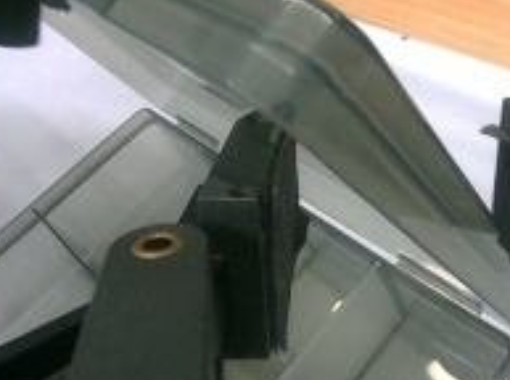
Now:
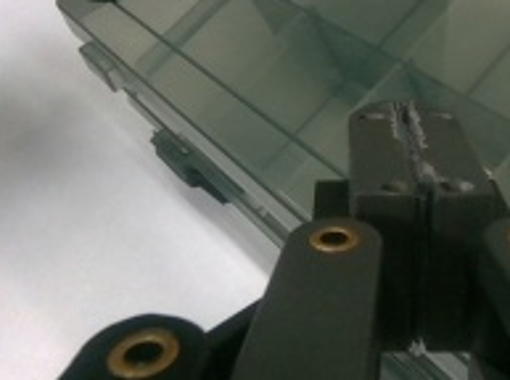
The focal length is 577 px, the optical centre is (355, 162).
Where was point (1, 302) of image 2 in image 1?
out of view
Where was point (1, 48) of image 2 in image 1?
out of view
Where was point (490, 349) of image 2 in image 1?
on the gripper
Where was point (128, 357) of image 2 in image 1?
on the gripper
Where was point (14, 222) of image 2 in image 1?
out of view
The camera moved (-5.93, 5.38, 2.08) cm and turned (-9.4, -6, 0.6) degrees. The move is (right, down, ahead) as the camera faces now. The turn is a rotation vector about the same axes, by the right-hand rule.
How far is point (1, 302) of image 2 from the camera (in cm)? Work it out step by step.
Match in image 1: out of view, so can't triangulate
Estimated depth ≈ 24.5 cm
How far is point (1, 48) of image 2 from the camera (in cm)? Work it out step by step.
Match in image 1: out of view, so can't triangulate
Estimated depth ≈ 34.9 cm
